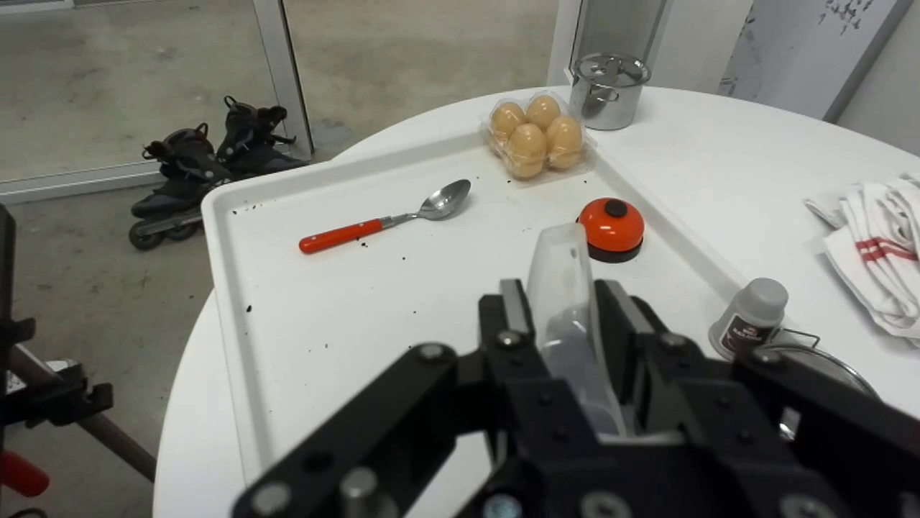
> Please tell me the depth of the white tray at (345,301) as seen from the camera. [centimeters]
I'd say 49.9 cm.
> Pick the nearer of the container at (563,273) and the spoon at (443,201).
The container, by the look of it.
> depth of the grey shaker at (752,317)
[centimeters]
Roughly 41.1 cm.
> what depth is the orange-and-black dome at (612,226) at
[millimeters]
Around 506 mm.
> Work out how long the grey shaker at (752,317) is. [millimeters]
close to 74 mm
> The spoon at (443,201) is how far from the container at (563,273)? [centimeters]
I get 38.6 cm.
